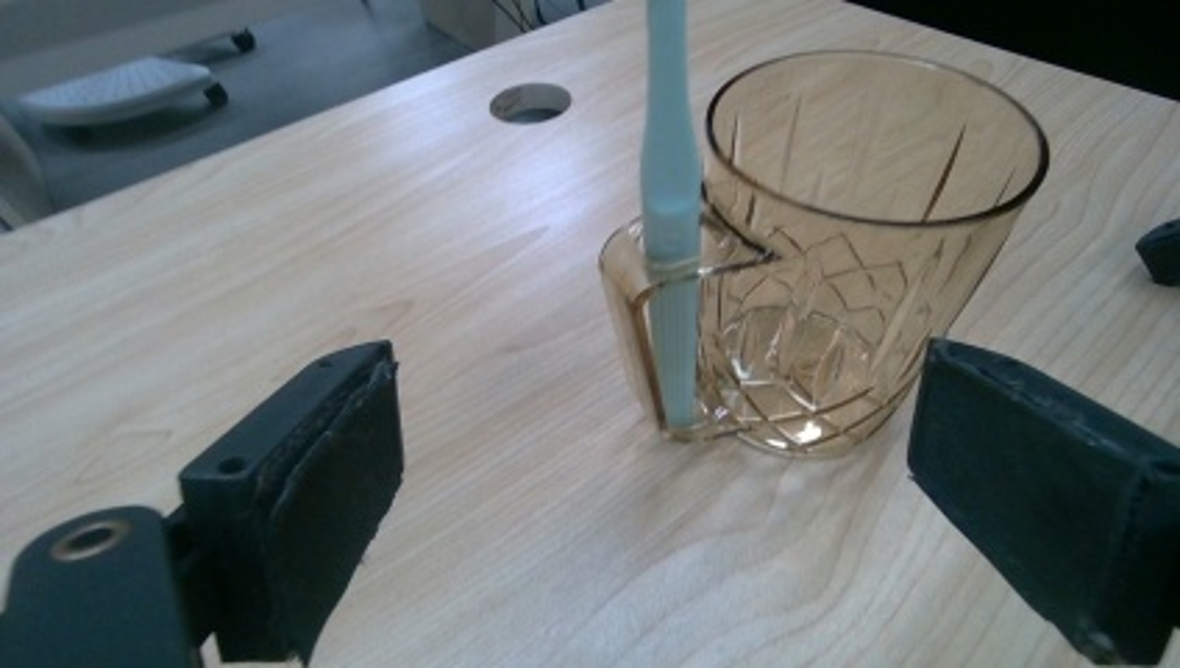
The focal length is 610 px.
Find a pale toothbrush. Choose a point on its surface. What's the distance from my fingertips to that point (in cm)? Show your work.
Where the fingertips would meet: pixel (641, 374), depth ≈ 11.4 cm
Pale toothbrush: pixel (669, 210), depth ≈ 12.6 cm
Ahead = object depth - fingertip depth = 12.6 - 11.4 = 1.2 cm
Right of the fingertips ≈ 0.7 cm
Down from the fingertips ≈ -3.3 cm
Distance = sqrt(ahead^2 + right^2 + down^2) = sqrt(1.2^2 + 0.7^2 + (-3.3)^2) = 3.6 cm
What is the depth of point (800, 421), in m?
0.184
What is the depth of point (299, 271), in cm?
27.5
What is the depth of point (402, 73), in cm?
169.7
